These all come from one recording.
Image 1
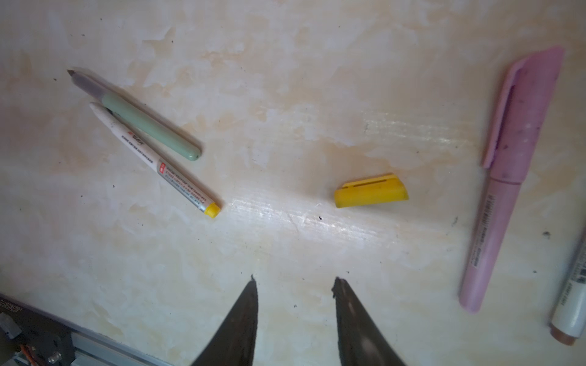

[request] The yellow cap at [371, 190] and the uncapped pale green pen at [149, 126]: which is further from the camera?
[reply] The uncapped pale green pen.
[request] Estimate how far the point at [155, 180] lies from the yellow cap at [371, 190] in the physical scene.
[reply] 17.0cm.
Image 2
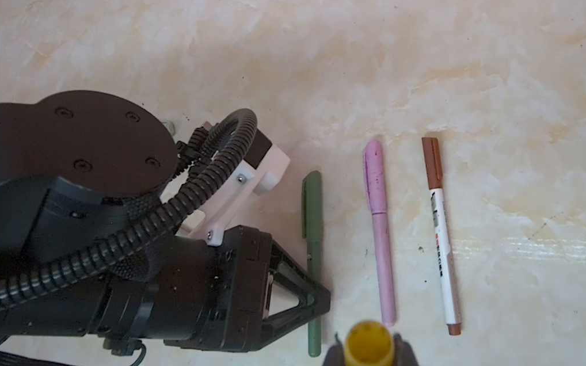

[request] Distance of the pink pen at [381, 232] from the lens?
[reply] 30.6cm.
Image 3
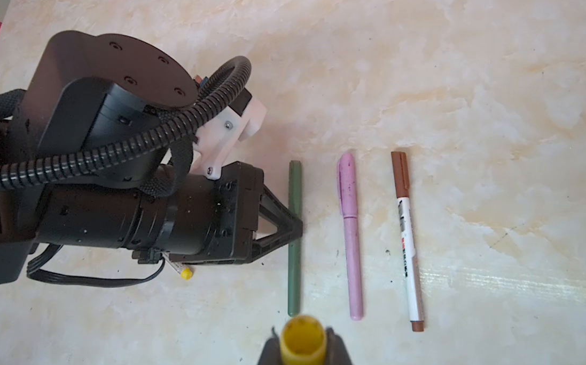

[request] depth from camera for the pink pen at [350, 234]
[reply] 32.2cm.
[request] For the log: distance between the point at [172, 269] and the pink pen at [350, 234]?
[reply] 20.5cm.
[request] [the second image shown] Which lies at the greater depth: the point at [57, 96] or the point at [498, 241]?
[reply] The point at [498, 241].
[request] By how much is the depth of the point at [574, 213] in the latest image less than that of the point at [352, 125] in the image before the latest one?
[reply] 7.3cm.
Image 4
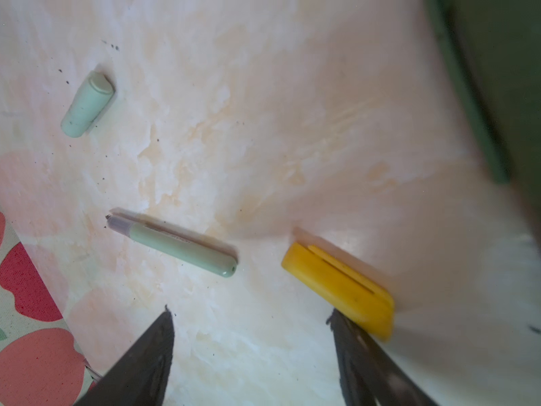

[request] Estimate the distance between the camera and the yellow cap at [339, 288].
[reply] 8.6cm.
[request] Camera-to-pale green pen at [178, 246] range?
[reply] 12.6cm.
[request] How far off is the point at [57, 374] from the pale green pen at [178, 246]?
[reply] 61.8cm.
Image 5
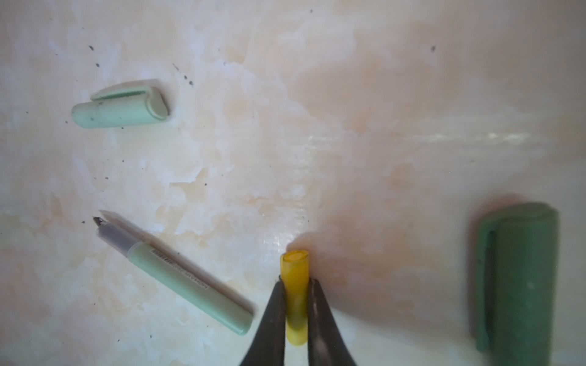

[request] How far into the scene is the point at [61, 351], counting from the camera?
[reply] 20.7cm.
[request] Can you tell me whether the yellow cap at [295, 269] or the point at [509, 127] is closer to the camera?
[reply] The point at [509, 127].
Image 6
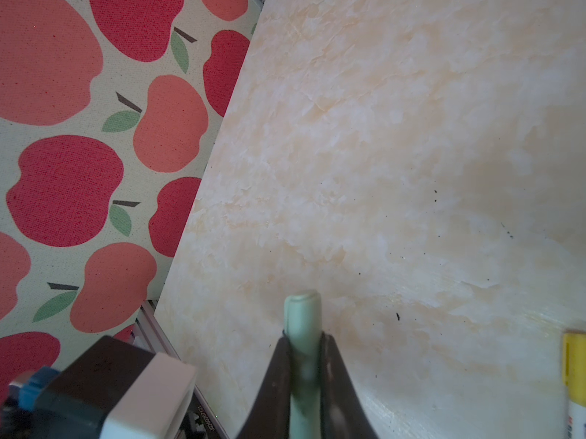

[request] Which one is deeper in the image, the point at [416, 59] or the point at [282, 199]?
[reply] The point at [282, 199].
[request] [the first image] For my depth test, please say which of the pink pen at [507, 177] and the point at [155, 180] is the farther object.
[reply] The point at [155, 180].
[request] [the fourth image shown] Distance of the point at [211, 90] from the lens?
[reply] 8.9cm.
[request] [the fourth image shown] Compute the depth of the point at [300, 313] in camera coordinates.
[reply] 11.0cm.
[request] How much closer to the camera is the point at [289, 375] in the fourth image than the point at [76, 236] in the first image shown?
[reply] 7.9cm.
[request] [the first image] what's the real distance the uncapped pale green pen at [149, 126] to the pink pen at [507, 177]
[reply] 22.1cm.
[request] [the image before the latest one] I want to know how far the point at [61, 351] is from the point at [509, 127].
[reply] 38.1cm.
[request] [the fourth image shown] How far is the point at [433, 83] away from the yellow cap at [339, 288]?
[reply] 6.5cm.
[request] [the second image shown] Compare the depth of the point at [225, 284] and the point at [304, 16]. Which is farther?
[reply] The point at [304, 16].
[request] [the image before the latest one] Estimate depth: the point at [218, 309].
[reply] 10.8cm.
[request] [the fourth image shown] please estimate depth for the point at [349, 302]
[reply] 8.5cm.
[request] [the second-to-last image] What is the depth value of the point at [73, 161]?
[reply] 13.9cm.
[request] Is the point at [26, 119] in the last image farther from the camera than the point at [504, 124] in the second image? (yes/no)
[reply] Yes.
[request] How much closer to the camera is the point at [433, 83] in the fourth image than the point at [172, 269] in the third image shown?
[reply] 34.5cm.
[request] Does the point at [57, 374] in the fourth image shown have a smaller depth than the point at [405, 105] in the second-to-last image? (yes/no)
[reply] No.
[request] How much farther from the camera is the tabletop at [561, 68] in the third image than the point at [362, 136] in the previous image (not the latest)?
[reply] 21.4cm.
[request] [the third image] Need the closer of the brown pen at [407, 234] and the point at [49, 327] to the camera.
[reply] The brown pen at [407, 234].
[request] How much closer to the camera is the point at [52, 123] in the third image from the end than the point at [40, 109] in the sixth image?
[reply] 22.4cm.
